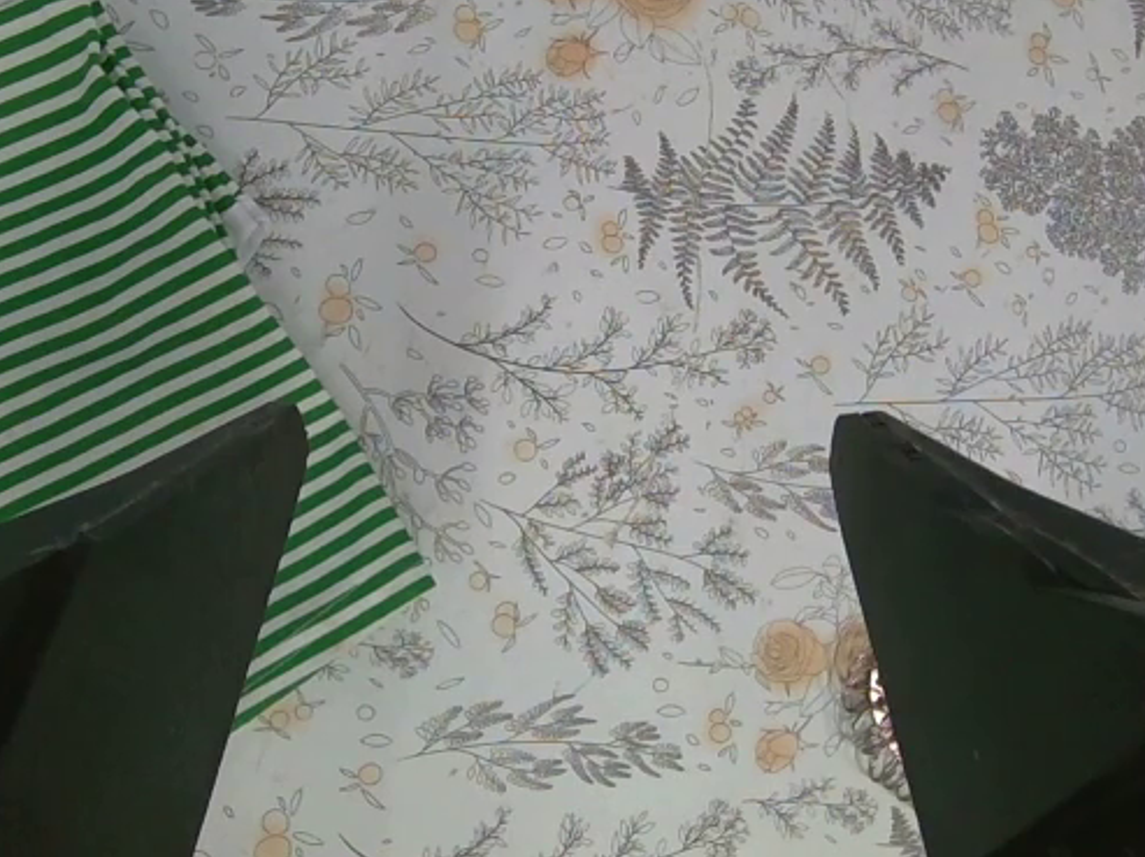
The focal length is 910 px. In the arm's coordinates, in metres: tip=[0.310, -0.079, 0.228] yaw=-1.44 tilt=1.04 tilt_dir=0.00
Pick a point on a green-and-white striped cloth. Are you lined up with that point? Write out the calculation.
Green-and-white striped cloth: at (47, 305)
Where the gripper would land if lowered vertically: (451, 442)
Error right in the picture ≈ -0.148 m
Error up in the picture ≈ 0.049 m
Picture right, in the arm's axes = (cos(yaw), sin(yaw)) = (cos(-1.44), sin(-1.44)) = (0.130, -0.991)
Picture up, in the arm's axes = (-sin(yaw), cos(yaw)) = (0.991, 0.130)
Move = error right × picture right + error up × picture up = -0.148 × (0.130, -0.991) + 0.049 × (0.991, 0.130) = (0.029, 0.153) m
Target = tip + move = (0.310, -0.079) + (0.029, 0.153) = (0.339, 0.074) m
Distance to move = √(0.029² + 0.153²) = 0.156 m
Lined up (within 0.02 m)? 0.156 ≥ 0.02, so no
